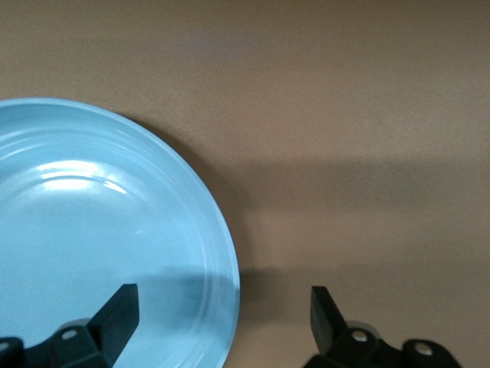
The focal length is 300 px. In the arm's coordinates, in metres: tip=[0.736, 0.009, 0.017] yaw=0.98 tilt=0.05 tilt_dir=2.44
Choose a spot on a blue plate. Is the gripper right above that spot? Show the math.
Blue plate: at (104, 210)
Going straight down, the gripper lands at: (227, 291)
Offset right in the image ≈ -0.070 m
Offset up in the image ≈ 0.046 m
Image right, in the arm's axes = (cos(yaw), sin(yaw)) = (cos(0.98), sin(0.98)) = (0.557, 0.830)
Image up, in the arm's axes = (-sin(yaw), cos(yaw)) = (-0.830, 0.557)
Move = offset right × image right + offset up × image up = -0.070 × (0.557, 0.830) + 0.046 × (-0.830, 0.557) = (-0.077, -0.032) m
Goal = tip + move = (0.736, 0.009) + (-0.077, -0.032) = (0.659, -0.023) m
Distance to move = √((-0.077)² + (-0.032)²) = 0.083 m
Lined up (within 0.02 m)? 0.083 ≥ 0.02, so no
